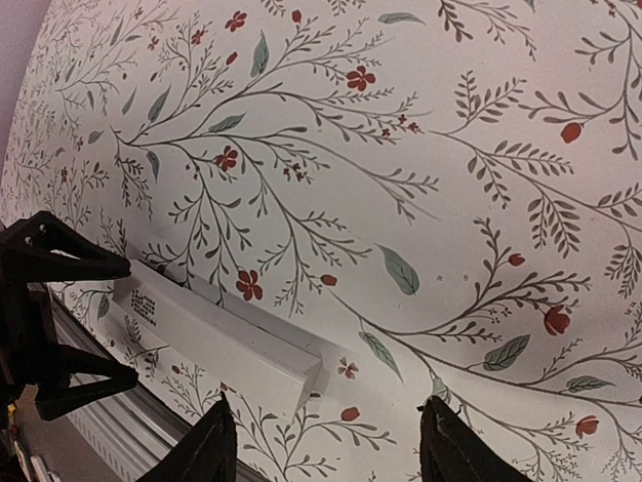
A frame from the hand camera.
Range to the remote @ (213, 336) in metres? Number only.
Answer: 0.168
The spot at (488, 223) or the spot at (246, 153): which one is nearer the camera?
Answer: spot at (488, 223)
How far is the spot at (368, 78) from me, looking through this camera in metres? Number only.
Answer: 0.156
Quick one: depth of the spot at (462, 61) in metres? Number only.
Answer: 0.137
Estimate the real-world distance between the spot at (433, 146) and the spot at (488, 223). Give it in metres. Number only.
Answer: 0.041
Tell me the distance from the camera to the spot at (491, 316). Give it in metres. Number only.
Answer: 0.134
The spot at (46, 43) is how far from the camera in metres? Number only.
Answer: 0.379
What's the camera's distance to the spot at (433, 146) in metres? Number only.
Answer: 0.144
